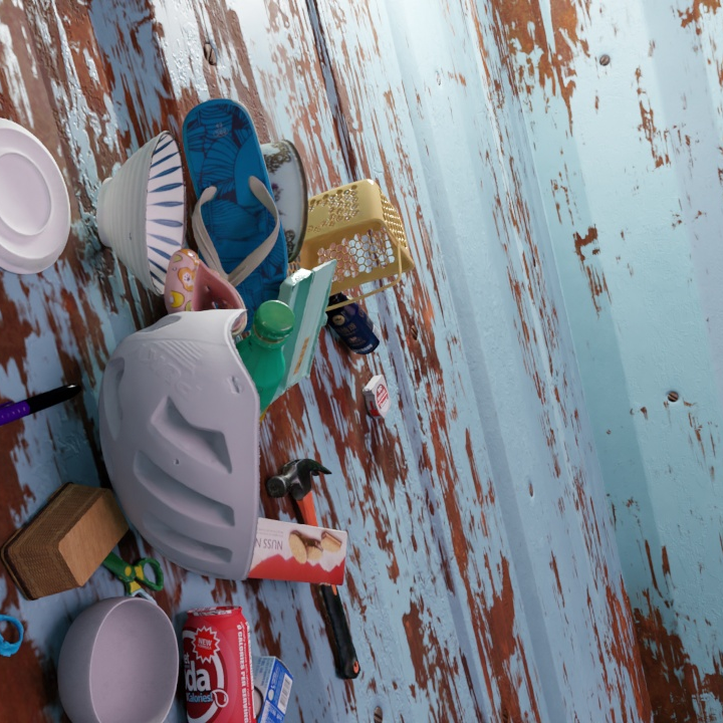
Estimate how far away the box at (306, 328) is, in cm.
122.9
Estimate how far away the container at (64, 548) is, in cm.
86.3
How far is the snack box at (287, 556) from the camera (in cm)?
114.5
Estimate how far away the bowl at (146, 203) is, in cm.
100.0
